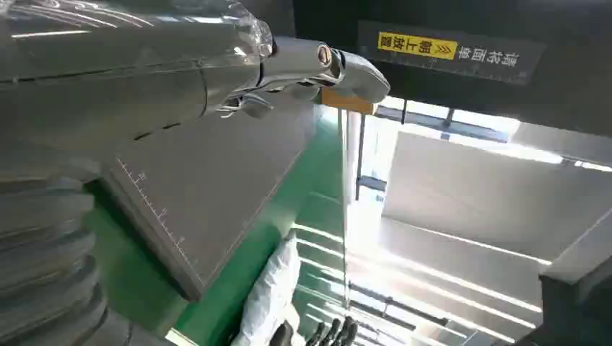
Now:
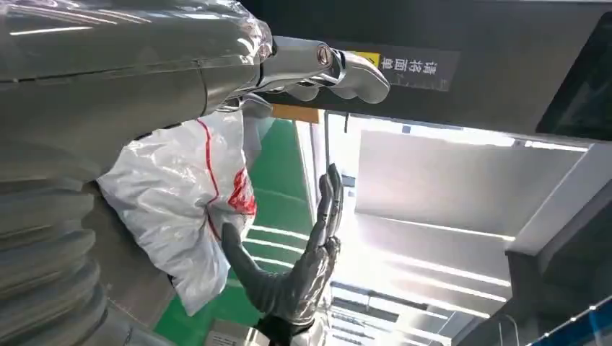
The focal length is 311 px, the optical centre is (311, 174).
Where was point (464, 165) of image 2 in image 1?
[503, 180]
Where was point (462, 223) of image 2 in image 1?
[495, 241]
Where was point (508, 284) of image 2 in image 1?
[539, 310]
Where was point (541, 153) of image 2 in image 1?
[592, 175]
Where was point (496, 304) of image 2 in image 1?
[524, 329]
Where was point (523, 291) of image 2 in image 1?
[555, 320]
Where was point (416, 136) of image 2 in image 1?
[454, 143]
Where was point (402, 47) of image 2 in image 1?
[483, 37]
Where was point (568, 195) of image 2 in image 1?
out of view
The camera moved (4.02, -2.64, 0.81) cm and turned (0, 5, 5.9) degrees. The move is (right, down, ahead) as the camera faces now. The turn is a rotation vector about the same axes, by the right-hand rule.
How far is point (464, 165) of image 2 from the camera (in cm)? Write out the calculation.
In image 1: (503, 180)
Lens distortion: small
Without the rotation = (503, 180) rotated by (0, -5, -5.9) degrees = (467, 162)
Parallax in x = 467 - 464 = 3 px, too small to triangulate
Depth by eye ≈ 261.1 cm
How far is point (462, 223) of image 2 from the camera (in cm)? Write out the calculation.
In image 1: (495, 241)
Lens distortion: small
Without the rotation = (495, 241) rotated by (0, -5, -5.9) degrees = (466, 221)
Parallax in x = 466 - 462 = 4 px, too small to triangulate
Depth by eye ≈ 302.3 cm
